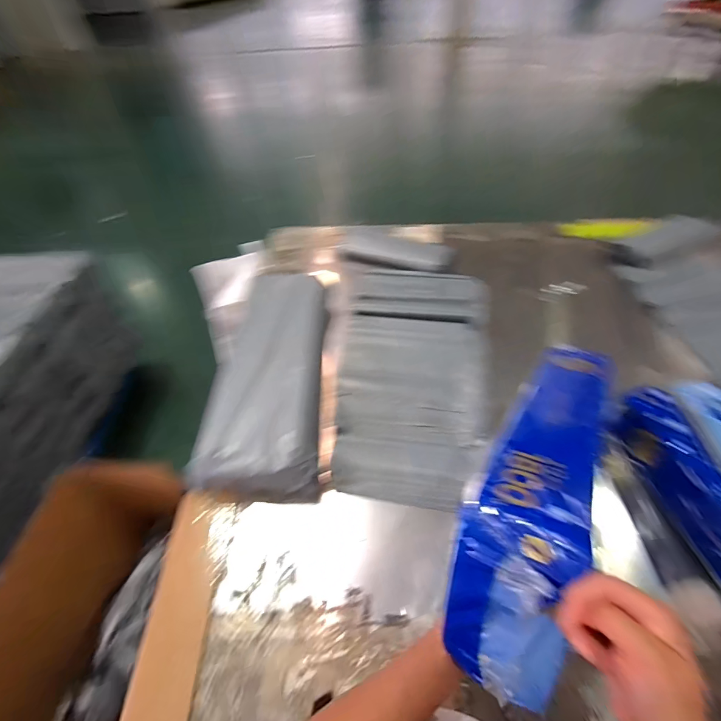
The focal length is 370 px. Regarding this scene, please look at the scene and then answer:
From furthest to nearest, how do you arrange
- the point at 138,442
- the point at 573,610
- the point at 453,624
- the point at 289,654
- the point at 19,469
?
the point at 138,442 → the point at 19,469 → the point at 289,654 → the point at 453,624 → the point at 573,610

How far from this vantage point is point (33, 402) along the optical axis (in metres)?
1.328

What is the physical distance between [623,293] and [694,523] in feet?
2.394

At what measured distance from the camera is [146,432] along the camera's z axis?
1.840m

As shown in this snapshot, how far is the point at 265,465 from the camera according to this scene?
27.34 inches

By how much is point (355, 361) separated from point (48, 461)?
4.101ft

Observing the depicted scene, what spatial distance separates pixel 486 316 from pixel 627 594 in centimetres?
89.3

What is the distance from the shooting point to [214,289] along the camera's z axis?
4.619ft

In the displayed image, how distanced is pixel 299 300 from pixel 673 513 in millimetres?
958

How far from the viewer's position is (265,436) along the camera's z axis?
718 millimetres

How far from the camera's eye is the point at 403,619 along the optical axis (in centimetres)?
62.7

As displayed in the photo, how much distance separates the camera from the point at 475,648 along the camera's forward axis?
1.185 feet

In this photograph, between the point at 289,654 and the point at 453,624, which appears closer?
the point at 453,624

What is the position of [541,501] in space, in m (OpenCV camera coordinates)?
(0.166, 0.129, 0.333)

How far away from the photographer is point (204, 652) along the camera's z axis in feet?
2.006

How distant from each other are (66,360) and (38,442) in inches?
13.16

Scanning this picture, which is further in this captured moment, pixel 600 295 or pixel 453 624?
pixel 600 295

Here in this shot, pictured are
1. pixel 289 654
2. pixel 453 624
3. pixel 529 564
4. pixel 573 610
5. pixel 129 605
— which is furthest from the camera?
pixel 129 605

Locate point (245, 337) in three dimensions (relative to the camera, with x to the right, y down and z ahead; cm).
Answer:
(-28.6, -5.8, 90.6)

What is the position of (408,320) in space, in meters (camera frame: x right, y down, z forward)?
(0.141, -0.120, 1.081)

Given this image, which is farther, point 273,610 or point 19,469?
point 19,469

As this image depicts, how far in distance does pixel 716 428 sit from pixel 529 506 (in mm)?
672

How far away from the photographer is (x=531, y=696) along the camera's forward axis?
1.105ft
